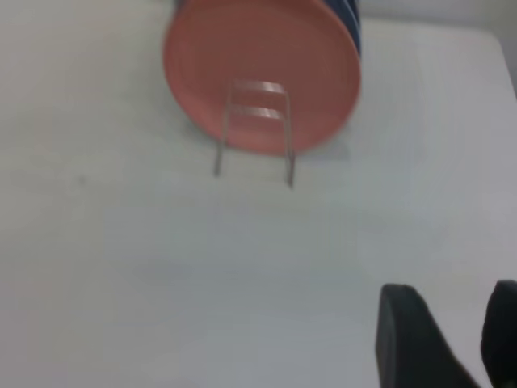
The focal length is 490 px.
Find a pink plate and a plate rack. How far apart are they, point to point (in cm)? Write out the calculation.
Pink plate: pixel (262, 56), depth: about 50.7 cm
Plate rack: pixel (258, 112), depth: about 55.4 cm
Gap across the image: about 4.9 cm
Depth gap = 55.4 - 50.7 = 4.7 cm
Straight-line distance = sqrt(gap across the image^2 + depth gap^2) = sqrt(4.9^2 + 4.7^2) = 6.8 cm
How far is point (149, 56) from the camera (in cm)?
66.6
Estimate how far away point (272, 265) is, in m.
0.50
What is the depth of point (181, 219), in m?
0.53
